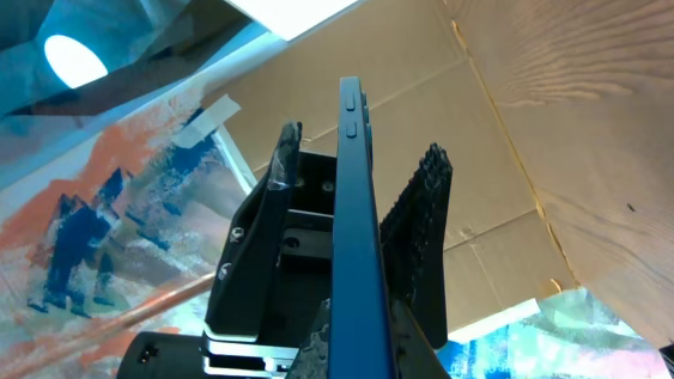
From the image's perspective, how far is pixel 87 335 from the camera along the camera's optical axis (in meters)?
1.15

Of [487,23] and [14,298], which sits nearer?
[487,23]

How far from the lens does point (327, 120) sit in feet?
3.11

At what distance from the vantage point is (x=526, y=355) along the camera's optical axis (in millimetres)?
955

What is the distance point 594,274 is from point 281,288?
0.78 metres

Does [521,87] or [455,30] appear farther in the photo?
[455,30]

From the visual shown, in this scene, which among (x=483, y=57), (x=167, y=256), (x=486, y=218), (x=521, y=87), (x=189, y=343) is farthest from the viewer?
(x=167, y=256)

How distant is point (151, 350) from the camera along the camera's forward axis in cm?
21.9

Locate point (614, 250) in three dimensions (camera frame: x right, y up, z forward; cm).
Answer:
(42.6, -9.4, 57.5)

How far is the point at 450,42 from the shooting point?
33.44 inches

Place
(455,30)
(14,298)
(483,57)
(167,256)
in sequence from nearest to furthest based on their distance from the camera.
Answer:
(483,57), (455,30), (167,256), (14,298)

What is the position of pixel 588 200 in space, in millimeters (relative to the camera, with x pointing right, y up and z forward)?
(386, -17, 578)

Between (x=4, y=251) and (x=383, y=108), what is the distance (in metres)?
1.17

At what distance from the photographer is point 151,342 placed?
0.742 ft

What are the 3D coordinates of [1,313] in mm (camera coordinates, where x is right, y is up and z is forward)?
(-1008, -375, 1199)

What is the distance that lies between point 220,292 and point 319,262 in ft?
0.18

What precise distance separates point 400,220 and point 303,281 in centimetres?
6.0

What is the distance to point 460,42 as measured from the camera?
845mm

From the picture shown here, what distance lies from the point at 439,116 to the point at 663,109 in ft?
1.90

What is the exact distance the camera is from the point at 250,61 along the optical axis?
959mm

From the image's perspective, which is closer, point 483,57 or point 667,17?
point 667,17

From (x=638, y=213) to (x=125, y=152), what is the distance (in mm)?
1110

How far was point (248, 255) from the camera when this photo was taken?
144 millimetres
